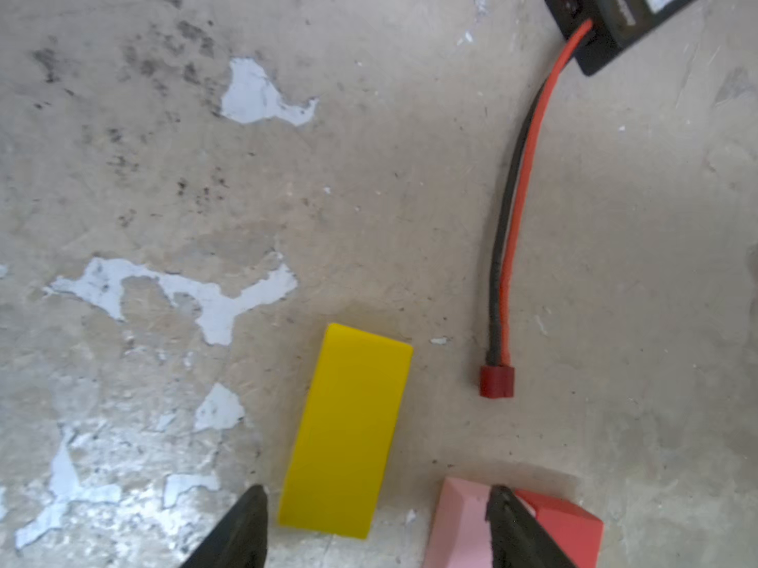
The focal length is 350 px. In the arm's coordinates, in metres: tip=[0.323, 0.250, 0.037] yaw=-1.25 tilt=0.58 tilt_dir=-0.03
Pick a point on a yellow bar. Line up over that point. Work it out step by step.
Yellow bar: at (346, 431)
Going straight down, the gripper lands at: (365, 489)
Gap right in the image ≈ -0.006 m
Gap up in the image ≈ 0.017 m
Image right, in the arm's axes = (cos(yaw), sin(yaw)) = (cos(-1.25), sin(-1.25)) = (0.315, -0.949)
Image up, in the arm's axes = (-sin(yaw), cos(yaw)) = (0.949, 0.315)
Move = gap right × image right + gap up × image up = -0.006 × (0.315, -0.949) + 0.017 × (0.949, 0.315) = (0.014, 0.011) m
Target = tip + move = (0.323, 0.250) + (0.014, 0.011) = (0.337, 0.261) m
Distance to move = √(0.014² + 0.011²) = 0.018 m
Lined up to begin with (within 0.02 m)? 0.018 < 0.02, so yes
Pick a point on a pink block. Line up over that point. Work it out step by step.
Pink block: at (460, 552)
Going straight down, the gripper lands at: (365, 489)
Gap right in the image ≈ 0.032 m
Gap up in the image ≈ -0.022 m
Image right, in the arm's axes = (cos(yaw), sin(yaw)) = (cos(-1.25), sin(-1.25)) = (0.315, -0.949)
Image up, in the arm's axes = (-sin(yaw), cos(yaw)) = (0.949, 0.315)
Move = gap right × image right + gap up × image up = 0.032 × (0.315, -0.949) + (-0.022) × (0.949, 0.315) = (-0.011, -0.037) m
Target = tip + move = (0.323, 0.250) + (-0.011, -0.037) = (0.312, 0.213) m
Distance to move = √((-0.011)² + (-0.037)²) = 0.039 m
Lined up to begin with (within 0.02 m)? 0.039 ≥ 0.02, so no
